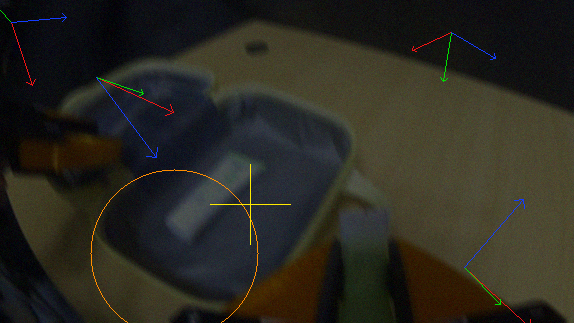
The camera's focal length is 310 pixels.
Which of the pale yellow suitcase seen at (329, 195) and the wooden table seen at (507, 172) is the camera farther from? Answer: the wooden table
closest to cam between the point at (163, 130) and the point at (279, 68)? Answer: the point at (163, 130)
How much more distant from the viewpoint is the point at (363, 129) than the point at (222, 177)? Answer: 3.4 in
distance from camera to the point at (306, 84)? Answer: 21.0 in
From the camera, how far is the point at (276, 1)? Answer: 25.8 in
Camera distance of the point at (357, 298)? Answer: 4.3 in
